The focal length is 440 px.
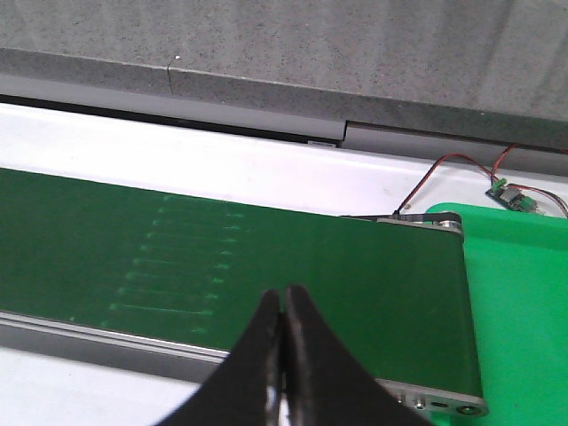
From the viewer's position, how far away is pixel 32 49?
554mm

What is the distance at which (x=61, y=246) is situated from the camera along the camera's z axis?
0.377 m

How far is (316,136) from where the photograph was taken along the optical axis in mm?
587

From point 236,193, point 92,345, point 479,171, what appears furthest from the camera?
point 479,171

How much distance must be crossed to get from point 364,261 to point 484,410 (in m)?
0.136

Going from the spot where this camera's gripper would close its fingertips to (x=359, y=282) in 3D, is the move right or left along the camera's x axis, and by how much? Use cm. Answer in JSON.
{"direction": "right", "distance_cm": 6.2}

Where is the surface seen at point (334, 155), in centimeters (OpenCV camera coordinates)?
(6.9, -6.1, 56.9)

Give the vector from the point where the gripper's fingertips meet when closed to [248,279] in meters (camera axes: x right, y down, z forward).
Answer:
(-0.030, 0.031, 0.245)

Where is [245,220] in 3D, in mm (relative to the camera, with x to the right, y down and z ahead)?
(-33, 16, 404)

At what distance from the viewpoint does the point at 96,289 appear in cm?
35.0

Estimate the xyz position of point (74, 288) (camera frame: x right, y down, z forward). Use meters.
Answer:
(-0.164, 0.068, 0.350)

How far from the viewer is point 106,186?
1.399 ft

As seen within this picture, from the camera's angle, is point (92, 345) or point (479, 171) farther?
point (479, 171)

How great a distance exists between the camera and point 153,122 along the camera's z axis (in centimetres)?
60.5

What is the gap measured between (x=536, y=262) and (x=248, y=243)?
0.307m

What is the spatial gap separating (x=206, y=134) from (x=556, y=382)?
46.8 cm

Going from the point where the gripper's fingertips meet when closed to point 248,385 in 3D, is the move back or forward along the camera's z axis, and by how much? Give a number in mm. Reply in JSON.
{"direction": "back", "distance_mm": 46}

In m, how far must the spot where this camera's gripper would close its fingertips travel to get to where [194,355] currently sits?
0.231

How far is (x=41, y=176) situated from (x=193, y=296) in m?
0.210

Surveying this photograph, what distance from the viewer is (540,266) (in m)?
0.459

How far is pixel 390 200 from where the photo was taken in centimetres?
51.8

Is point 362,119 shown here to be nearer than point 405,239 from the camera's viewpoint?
No

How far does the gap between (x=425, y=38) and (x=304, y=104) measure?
0.219 m

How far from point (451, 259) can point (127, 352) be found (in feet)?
0.910

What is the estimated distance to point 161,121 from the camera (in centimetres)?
60.5

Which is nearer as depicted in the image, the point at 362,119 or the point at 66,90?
the point at 362,119

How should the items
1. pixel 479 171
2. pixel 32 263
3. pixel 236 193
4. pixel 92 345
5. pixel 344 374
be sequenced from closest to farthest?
pixel 344 374 < pixel 92 345 < pixel 32 263 < pixel 236 193 < pixel 479 171
